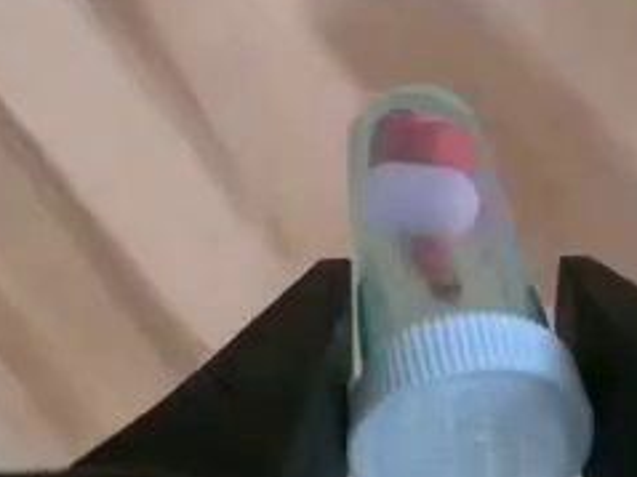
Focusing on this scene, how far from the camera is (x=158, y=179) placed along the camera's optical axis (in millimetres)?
259

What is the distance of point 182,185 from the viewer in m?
0.257

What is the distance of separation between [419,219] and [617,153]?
0.134 metres

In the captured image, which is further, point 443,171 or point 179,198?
point 179,198

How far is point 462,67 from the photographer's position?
8.82 inches

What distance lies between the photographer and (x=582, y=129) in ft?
0.717

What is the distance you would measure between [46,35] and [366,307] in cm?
19.6

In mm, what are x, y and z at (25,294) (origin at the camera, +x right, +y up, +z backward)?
(-91, -17, -283)

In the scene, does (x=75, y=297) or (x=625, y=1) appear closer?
(x=625, y=1)

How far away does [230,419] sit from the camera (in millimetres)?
68

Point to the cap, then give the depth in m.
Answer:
[470, 425], 0.085 m

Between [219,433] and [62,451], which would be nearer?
[219,433]

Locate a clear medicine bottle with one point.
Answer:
(435,241)

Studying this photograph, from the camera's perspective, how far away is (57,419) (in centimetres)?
29.0

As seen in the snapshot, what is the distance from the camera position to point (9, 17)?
261 millimetres

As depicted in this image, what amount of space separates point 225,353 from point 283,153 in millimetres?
168

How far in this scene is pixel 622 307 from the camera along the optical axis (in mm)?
87

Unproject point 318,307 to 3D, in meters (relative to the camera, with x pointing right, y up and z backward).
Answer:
(0.000, -0.007, -0.090)

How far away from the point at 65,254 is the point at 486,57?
14.2 centimetres
